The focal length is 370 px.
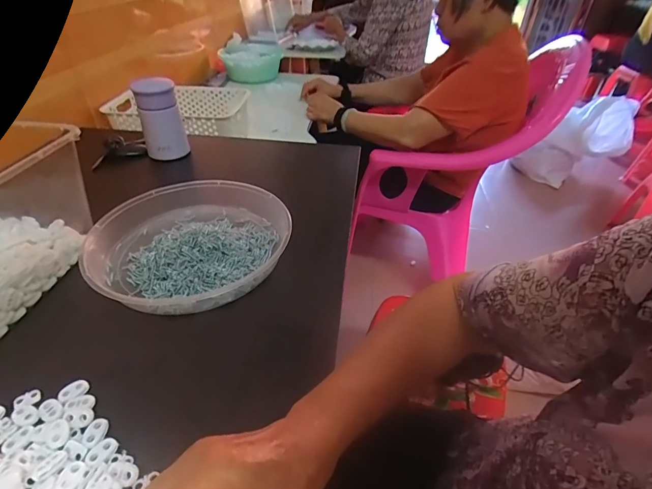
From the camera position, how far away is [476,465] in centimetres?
35.2

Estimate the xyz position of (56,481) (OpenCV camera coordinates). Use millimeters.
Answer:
(-189, 165, 260)

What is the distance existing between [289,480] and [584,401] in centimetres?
19.8

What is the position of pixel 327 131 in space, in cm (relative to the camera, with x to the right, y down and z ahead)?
(0.4, -35.1, 116.2)

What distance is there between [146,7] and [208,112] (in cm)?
79.4

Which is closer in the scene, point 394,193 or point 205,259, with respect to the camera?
point 205,259

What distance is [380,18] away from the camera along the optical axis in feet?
5.688

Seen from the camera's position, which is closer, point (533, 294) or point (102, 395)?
point (533, 294)

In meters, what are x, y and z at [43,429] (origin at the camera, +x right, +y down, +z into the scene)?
(-0.218, 0.143, 0.288)

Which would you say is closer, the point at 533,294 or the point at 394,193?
the point at 533,294

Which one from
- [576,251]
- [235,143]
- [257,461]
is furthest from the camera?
[235,143]

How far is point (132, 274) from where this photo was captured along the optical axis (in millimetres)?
433

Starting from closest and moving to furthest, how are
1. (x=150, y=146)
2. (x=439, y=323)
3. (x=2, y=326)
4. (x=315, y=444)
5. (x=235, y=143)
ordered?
(x=315, y=444)
(x=439, y=323)
(x=2, y=326)
(x=150, y=146)
(x=235, y=143)

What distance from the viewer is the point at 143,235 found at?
1.621ft

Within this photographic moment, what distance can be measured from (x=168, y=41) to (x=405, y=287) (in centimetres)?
142.1

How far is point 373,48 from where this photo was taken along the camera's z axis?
1.765 meters

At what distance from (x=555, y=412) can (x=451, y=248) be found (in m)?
1.033

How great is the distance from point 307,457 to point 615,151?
274.5 cm

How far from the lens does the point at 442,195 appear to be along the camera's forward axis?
4.183 feet

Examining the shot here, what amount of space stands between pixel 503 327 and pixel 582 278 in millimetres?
75

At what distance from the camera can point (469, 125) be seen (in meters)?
0.967

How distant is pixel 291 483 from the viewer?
0.689ft

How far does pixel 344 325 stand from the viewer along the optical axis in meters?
1.302
